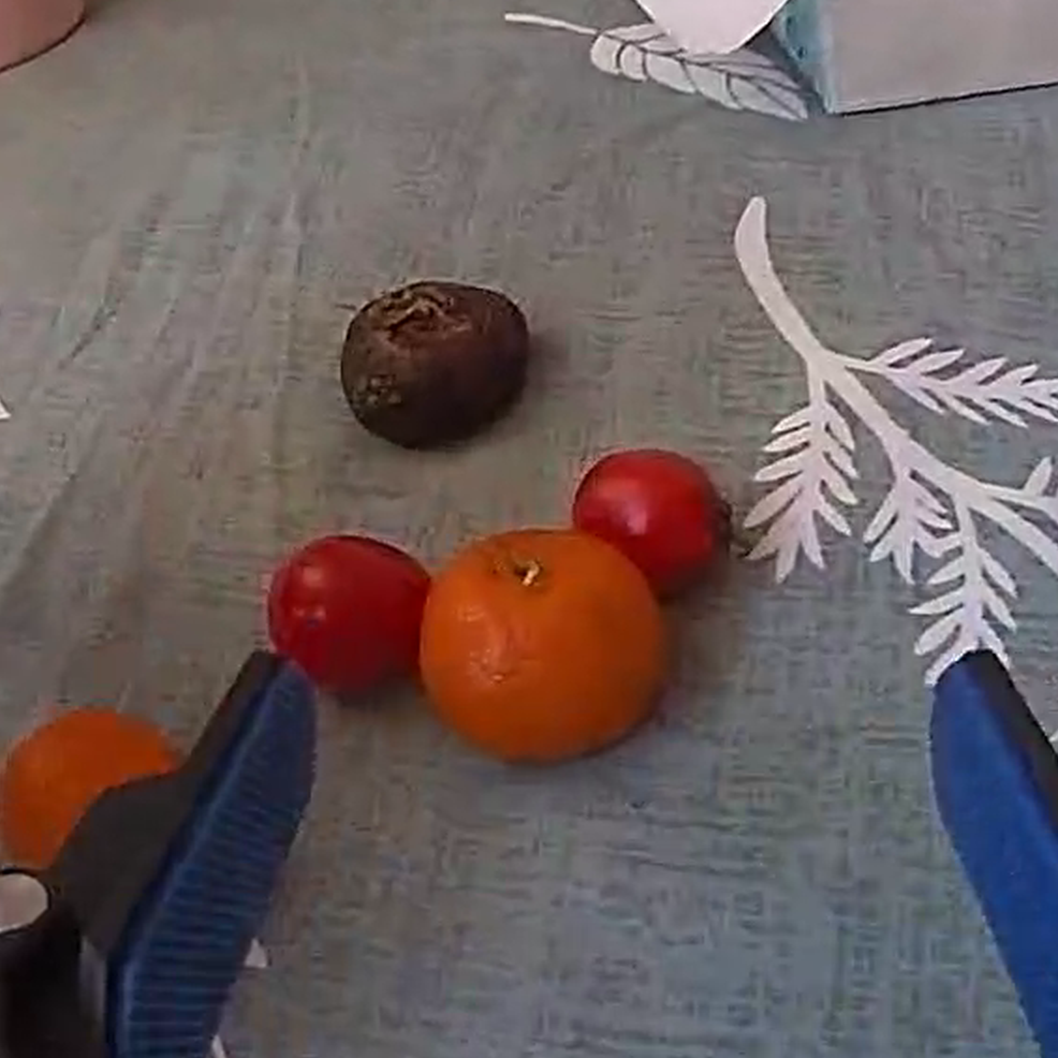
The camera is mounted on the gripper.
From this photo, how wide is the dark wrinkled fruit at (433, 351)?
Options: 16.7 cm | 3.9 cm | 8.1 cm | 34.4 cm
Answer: 3.9 cm
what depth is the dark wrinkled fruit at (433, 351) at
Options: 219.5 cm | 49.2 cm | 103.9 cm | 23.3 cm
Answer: 23.3 cm
